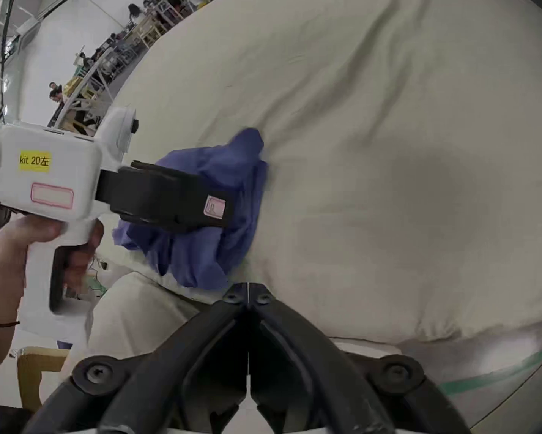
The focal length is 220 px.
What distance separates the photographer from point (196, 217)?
205 millimetres

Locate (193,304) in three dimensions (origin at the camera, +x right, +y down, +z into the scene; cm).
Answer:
(-9.7, 11.7, 25.7)

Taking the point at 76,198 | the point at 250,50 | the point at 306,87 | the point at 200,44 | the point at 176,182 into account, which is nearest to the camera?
the point at 76,198

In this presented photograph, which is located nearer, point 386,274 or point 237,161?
point 386,274

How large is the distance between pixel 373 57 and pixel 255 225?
281 mm

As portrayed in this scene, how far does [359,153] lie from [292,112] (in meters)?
0.11

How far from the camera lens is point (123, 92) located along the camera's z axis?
841 mm

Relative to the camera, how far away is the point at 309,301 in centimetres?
18.7

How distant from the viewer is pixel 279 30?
34.9 centimetres

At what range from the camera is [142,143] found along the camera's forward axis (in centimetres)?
44.7

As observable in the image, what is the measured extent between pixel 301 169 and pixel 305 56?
21.8 centimetres

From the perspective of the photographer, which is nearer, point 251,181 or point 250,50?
point 251,181

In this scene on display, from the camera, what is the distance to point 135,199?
15.6 cm

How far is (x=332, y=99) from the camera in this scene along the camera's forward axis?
0.23 m

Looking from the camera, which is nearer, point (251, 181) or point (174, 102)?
point (251, 181)

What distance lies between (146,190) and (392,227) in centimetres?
21.3

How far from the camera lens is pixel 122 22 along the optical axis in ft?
13.59

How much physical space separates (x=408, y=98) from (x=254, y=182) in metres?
0.21

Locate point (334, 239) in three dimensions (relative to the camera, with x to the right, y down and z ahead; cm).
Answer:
(5.8, 2.1, 19.2)

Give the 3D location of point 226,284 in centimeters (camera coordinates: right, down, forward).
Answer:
(-4.7, 7.4, 22.5)

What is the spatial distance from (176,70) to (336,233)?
68.5 centimetres

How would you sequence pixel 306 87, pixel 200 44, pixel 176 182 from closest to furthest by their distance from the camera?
pixel 176 182 → pixel 306 87 → pixel 200 44

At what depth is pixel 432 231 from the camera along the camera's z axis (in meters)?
0.16
